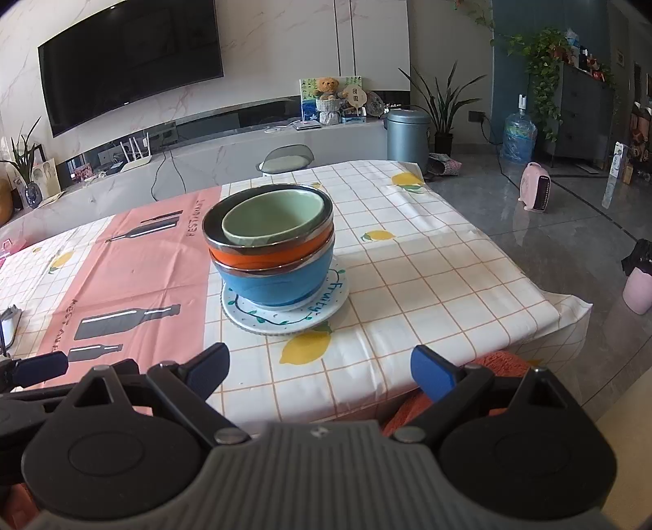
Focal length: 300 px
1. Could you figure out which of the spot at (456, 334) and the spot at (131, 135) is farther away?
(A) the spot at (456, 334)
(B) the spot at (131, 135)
(B) the spot at (131, 135)
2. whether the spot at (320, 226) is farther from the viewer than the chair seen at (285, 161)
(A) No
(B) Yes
(A) No
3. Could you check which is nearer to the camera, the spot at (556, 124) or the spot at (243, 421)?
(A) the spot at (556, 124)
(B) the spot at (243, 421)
(B) the spot at (243, 421)
